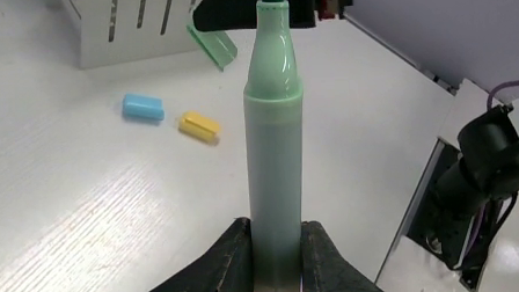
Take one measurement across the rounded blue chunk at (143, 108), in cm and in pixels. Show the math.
Actual size ≈ 4.4 cm
Opposite edges: (122, 105), (164, 112)
Apparent size = sqrt((164 - 122)^2 + (112 - 105)^2) = 43 px
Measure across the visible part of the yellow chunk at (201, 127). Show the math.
Actual size ≈ 4.5 cm
Opposite edges: (181, 118), (218, 135)
Apparent size = sqrt((218 - 181)^2 + (135 - 118)^2) = 41 px
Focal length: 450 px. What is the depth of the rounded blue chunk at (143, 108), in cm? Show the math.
Depth = focal length * actual size / apparent size = 450 * 4.4 / 43 = 46.0 cm
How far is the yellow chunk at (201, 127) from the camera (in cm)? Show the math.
Depth = focal length * actual size / apparent size = 450 * 4.5 / 41 = 49.4 cm
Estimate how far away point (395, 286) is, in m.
0.502
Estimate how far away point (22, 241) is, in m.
0.379
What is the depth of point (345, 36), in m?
0.739
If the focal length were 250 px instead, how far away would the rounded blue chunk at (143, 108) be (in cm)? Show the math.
Depth = focal length * actual size / apparent size = 250 * 4.4 / 43 = 25.6 cm
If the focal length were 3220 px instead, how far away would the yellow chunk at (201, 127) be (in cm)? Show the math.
Depth = focal length * actual size / apparent size = 3220 * 4.5 / 41 = 353.4 cm
